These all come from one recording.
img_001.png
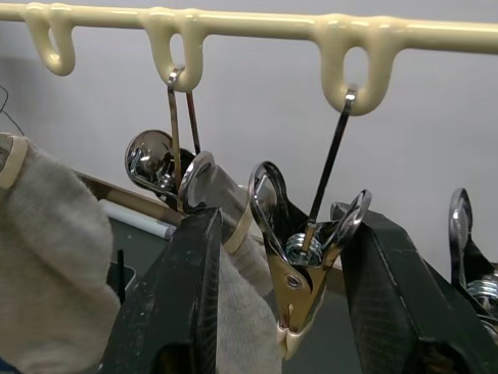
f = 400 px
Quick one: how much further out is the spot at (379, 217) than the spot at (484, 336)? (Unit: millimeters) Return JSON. {"value_mm": 26}
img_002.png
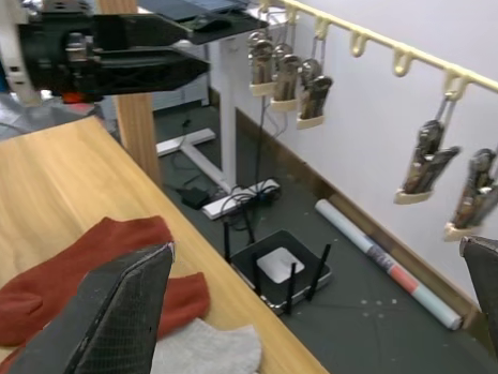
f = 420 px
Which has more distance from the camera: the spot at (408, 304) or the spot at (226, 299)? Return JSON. {"value": "spot at (408, 304)"}
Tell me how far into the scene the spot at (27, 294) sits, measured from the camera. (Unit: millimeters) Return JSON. {"value_mm": 397}
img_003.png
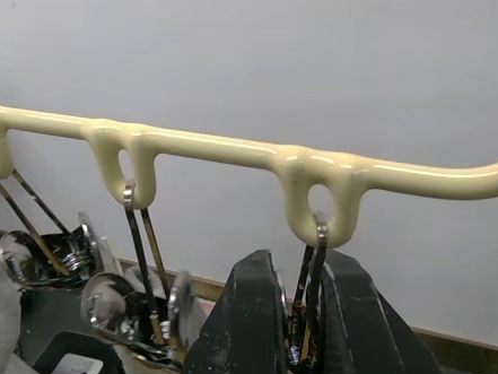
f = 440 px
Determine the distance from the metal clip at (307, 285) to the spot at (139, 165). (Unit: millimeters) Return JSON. {"value_mm": 54}
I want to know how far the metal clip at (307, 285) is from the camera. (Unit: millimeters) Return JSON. {"value_mm": 90}
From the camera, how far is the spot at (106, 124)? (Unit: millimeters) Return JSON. {"value_mm": 114}
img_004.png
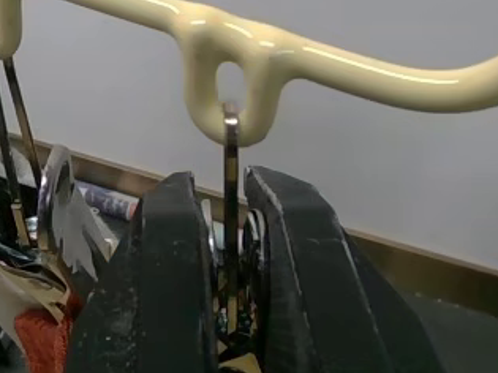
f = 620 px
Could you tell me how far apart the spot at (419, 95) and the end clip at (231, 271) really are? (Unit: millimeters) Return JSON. {"value_mm": 35}
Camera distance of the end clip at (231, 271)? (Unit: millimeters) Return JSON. {"value_mm": 87}
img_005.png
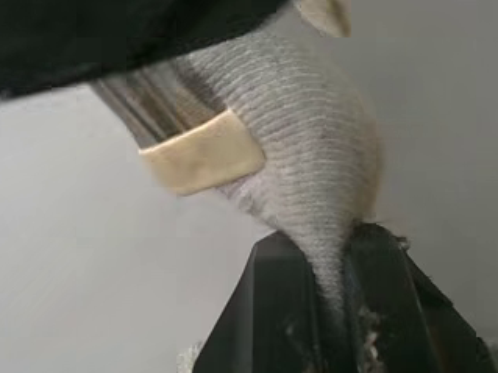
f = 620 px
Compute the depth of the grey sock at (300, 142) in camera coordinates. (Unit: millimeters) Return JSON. {"value_mm": 94}
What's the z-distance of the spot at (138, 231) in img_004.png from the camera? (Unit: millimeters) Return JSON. {"value_mm": 76}
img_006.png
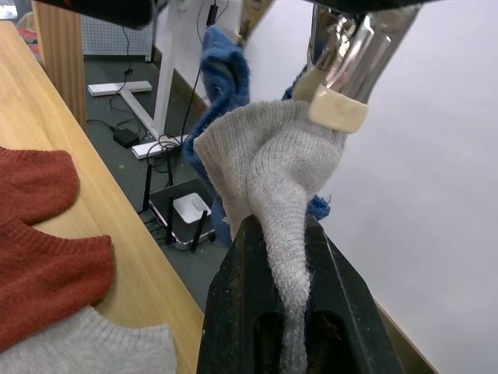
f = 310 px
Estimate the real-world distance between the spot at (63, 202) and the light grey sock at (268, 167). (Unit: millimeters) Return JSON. {"value_mm": 228}
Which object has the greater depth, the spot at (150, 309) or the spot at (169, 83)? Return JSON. {"value": "spot at (169, 83)"}
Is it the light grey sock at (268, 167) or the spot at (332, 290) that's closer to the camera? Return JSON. {"value": "spot at (332, 290)"}
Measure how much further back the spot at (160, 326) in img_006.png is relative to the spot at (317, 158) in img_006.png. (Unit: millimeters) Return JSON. {"value_mm": 113}
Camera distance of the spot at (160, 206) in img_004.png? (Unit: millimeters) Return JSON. {"value_mm": 80}
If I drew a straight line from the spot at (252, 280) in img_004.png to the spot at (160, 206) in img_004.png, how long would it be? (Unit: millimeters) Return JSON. {"value_mm": 16}
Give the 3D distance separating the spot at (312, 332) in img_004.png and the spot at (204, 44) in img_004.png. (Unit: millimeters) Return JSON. {"value_mm": 44}
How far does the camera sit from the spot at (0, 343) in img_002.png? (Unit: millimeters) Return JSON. {"value_mm": 373}
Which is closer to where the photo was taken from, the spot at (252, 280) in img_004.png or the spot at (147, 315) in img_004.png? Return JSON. {"value": "spot at (147, 315) in img_004.png"}
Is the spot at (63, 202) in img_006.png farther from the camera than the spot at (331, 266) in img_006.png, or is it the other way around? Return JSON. {"value": "spot at (63, 202) in img_006.png"}
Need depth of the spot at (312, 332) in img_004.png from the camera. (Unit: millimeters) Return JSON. {"value_mm": 66}
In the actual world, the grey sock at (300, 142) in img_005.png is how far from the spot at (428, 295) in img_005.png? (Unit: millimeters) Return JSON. {"value_mm": 31}
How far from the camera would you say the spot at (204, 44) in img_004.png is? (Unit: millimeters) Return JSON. {"value_mm": 89}
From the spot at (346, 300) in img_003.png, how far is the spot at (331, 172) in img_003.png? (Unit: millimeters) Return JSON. {"value_mm": 25}
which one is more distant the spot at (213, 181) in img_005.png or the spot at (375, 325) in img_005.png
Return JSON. {"value": "spot at (213, 181) in img_005.png"}
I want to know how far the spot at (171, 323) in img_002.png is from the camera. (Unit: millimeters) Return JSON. {"value_mm": 373}
